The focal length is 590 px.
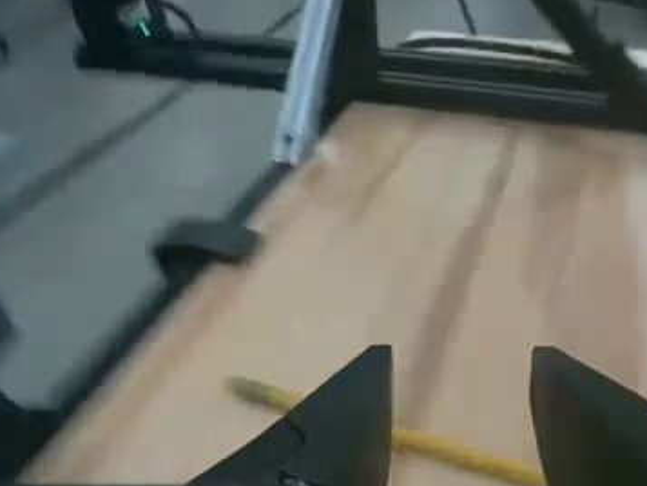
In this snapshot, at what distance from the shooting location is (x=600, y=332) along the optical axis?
26.8 cm

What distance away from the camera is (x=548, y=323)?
276mm

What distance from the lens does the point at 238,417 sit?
256 millimetres

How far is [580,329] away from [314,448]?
0.791 ft

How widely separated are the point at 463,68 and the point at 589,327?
0.288 metres

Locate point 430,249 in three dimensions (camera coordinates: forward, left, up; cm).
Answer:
(33.3, -6.2, -0.4)

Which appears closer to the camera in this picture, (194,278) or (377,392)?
(377,392)

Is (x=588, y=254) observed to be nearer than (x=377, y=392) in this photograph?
No

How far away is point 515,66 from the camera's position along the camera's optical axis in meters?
0.477

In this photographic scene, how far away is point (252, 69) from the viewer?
0.529 meters

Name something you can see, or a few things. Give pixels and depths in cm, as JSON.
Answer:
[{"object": "pencil", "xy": [434, 450], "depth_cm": 22.8}]

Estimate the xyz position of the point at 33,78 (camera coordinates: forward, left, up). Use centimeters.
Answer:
(288.9, 129.0, 73.7)

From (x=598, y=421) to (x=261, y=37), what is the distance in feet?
1.811

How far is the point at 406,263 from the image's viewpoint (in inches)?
12.78

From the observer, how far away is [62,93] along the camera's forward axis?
274.0 cm

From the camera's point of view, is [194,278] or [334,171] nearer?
[194,278]

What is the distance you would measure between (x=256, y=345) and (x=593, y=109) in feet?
1.007

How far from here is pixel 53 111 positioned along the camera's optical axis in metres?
2.584
